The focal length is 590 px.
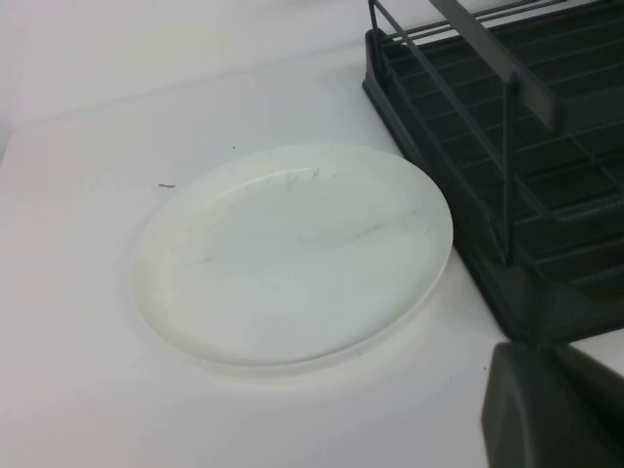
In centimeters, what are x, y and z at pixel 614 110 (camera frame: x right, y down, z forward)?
(12.3, -5.5, 24.1)

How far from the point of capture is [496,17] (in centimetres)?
51.6

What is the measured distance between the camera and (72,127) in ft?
1.746

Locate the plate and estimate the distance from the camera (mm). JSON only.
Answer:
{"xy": [292, 253], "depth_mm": 364}

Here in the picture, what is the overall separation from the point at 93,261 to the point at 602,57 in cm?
41.3

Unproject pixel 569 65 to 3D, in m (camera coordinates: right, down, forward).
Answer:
(0.205, -0.143, 0.469)

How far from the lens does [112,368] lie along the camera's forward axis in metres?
0.321

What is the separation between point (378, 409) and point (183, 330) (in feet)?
0.391

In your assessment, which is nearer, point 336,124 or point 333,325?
point 333,325

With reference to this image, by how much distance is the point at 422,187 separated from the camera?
0.374 meters

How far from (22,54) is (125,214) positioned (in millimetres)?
196

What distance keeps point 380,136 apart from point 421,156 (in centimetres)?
6.4

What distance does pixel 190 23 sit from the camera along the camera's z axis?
518mm

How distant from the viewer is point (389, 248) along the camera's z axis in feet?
1.164

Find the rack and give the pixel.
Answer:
(506, 147)

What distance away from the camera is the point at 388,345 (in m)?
0.304

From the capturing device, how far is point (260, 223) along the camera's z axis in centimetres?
39.1

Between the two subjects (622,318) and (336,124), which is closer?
(622,318)
